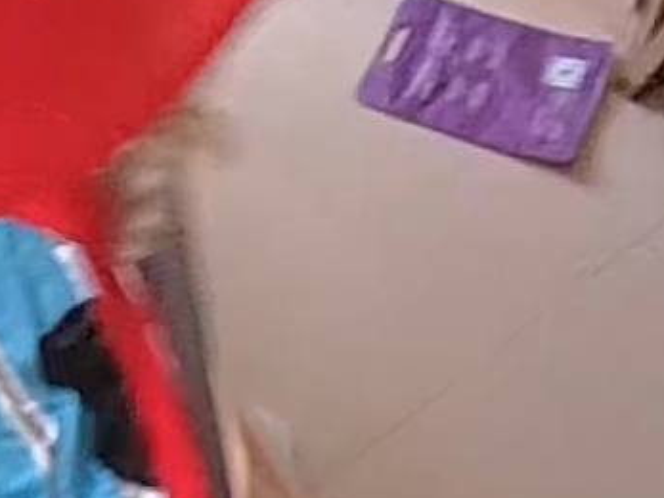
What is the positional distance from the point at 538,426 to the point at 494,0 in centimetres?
63.6

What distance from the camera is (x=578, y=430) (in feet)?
5.38

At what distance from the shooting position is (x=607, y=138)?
1.53m

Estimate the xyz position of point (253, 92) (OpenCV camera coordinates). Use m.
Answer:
(-0.134, -0.263, 1.898)

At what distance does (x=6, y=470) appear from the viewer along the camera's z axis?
2.552 feet

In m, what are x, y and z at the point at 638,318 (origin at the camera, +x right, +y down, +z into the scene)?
(0.416, 0.096, 1.561)

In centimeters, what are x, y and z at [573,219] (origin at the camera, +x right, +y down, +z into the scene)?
(33.3, -4.1, 158.7)

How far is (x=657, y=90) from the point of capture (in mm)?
1518

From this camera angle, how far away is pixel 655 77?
59.20 inches

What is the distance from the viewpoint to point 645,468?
1.60 m

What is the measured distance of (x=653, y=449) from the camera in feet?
5.18

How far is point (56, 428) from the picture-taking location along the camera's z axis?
79.1 cm

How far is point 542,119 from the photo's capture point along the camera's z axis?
150.5cm
